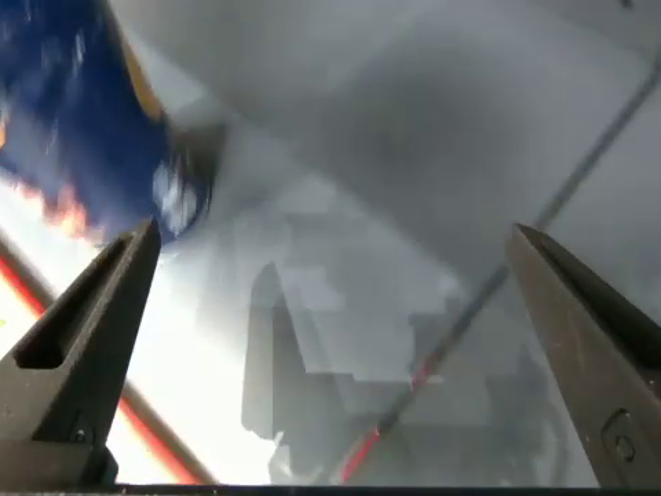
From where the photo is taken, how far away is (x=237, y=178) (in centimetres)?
23.3

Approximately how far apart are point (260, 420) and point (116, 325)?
0.375 ft

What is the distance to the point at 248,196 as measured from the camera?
0.229 m

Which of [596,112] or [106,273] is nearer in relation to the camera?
[106,273]

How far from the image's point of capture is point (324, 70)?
0.260 metres

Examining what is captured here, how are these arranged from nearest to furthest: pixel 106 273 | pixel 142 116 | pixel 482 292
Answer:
pixel 106 273
pixel 142 116
pixel 482 292

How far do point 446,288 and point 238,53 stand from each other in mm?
183

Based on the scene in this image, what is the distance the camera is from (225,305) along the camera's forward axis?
0.677 feet

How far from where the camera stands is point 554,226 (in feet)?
0.737

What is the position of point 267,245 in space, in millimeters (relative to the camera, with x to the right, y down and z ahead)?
(-31, -1, 218)

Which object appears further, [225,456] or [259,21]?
[259,21]

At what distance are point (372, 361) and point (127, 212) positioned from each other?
0.390 feet

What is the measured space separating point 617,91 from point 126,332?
28.0 cm

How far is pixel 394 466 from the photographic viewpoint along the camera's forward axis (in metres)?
0.181

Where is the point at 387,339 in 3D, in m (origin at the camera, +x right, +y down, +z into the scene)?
(0.025, 0.041, 0.201)

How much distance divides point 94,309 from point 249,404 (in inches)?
4.77

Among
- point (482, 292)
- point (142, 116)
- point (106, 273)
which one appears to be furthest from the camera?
point (482, 292)

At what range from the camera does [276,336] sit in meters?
0.201

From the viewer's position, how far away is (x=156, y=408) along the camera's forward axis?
7.54 inches

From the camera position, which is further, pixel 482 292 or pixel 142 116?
pixel 482 292

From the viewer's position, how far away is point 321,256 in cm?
21.6

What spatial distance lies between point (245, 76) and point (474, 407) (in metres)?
0.211

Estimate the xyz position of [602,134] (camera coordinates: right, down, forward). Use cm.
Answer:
(14.4, -6.0, 24.6)
